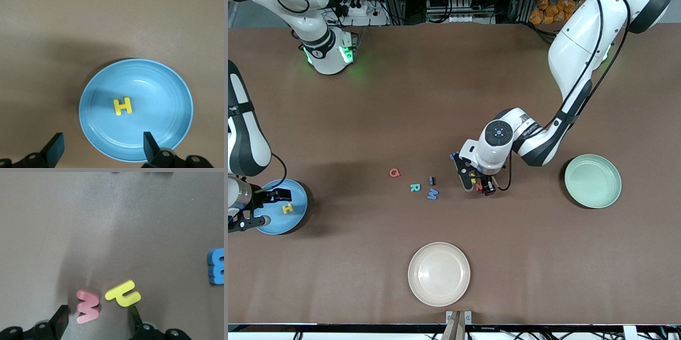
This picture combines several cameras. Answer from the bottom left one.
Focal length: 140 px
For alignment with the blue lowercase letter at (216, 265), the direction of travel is right.
